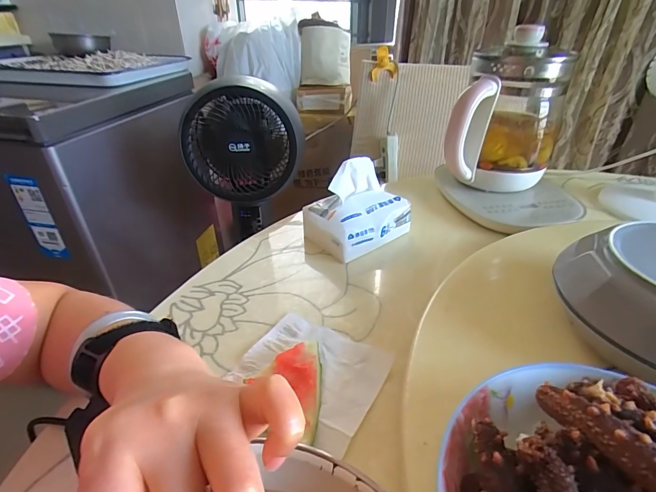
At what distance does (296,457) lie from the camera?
199 mm

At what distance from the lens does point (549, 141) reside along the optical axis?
1.808 feet

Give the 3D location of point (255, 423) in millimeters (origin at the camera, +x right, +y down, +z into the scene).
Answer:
(-31, 77, 156)

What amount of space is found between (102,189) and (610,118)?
1.521 m

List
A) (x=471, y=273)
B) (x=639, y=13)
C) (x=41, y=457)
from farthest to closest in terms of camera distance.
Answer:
(x=639, y=13) > (x=471, y=273) > (x=41, y=457)

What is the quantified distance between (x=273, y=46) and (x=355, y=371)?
0.993 metres

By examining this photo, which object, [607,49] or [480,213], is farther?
[607,49]

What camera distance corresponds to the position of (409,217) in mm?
524

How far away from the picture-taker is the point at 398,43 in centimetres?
128.0

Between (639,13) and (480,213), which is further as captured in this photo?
(639,13)

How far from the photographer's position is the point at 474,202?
571 mm

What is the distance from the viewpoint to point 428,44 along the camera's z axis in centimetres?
120.4

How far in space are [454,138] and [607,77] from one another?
2.957 ft

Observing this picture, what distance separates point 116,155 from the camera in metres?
0.937

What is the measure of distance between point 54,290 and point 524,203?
23.83 inches

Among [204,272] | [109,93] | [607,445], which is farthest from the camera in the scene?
[109,93]

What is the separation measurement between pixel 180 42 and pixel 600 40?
123.4cm

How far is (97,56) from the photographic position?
899 millimetres

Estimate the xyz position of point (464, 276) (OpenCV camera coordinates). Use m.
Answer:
(0.154, 0.035, 0.407)

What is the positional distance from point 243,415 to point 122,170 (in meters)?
1.023

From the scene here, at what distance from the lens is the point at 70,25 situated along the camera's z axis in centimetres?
126.2

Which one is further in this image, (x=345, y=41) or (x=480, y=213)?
(x=345, y=41)

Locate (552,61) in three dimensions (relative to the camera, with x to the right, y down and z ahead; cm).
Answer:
(30.0, -24.6, 48.2)
